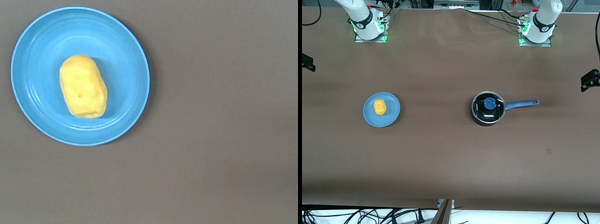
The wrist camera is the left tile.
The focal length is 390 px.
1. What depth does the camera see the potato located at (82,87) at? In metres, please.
About 0.529 metres from the camera.
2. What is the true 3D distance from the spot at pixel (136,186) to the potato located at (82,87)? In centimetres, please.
Estimated: 18.8 centimetres.
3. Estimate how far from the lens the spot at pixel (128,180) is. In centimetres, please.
It's about 61.2 centimetres away.
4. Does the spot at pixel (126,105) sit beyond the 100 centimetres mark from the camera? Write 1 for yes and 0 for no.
0
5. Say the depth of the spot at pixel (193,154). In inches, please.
About 23.3 inches.
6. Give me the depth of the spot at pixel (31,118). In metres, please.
0.579 metres from the camera.
